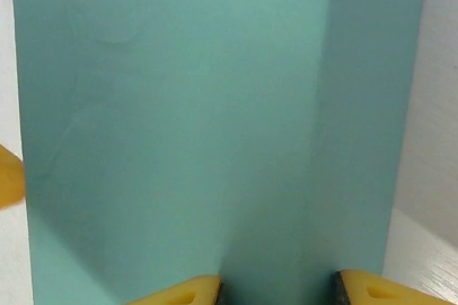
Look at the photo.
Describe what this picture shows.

A close view from a gripper's camera shows a smooth, flat blue-green surface lying on a white background, with yellow fingertips at the bottom edge and another yellow object at the left edge.

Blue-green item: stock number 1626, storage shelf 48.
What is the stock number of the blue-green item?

The stock number of the blue-green item is 1626.

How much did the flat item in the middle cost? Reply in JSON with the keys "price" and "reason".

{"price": null, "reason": "The price can't be told from the photo."}

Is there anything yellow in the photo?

Yes, there are yellow parts at the edges of the photo.

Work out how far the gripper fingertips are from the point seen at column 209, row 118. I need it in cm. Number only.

4.1

